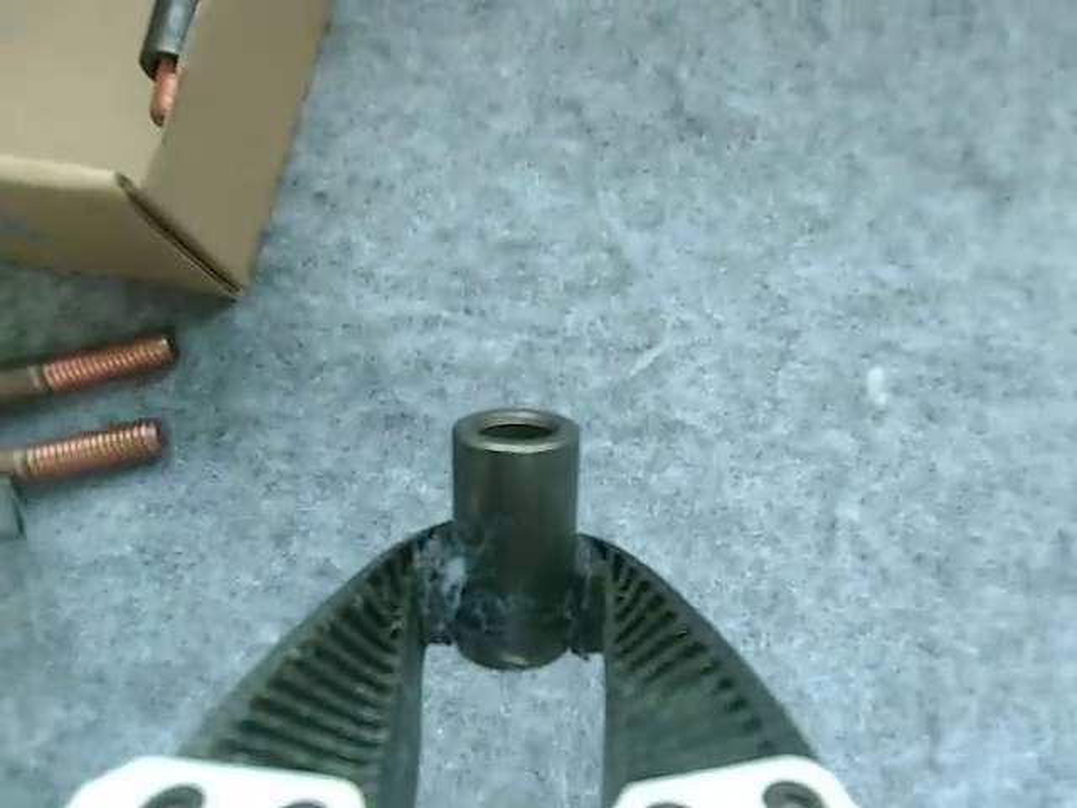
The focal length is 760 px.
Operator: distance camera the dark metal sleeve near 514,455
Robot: 0.097 meters
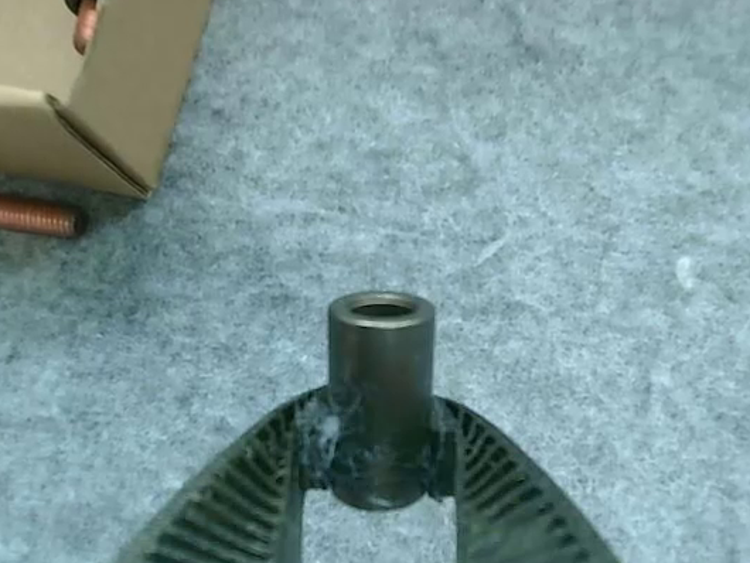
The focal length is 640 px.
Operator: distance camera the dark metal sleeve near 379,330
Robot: 0.100 meters
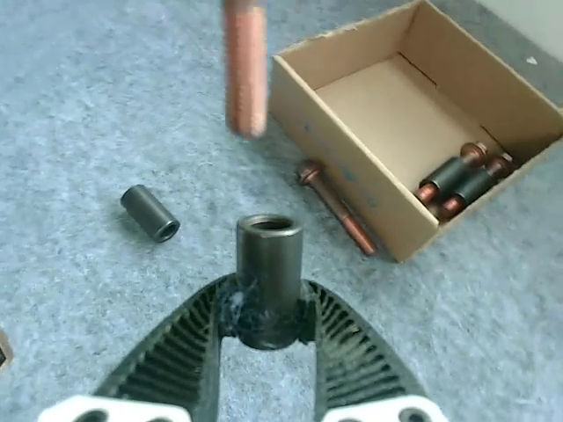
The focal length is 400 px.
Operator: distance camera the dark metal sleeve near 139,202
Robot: 0.233 meters
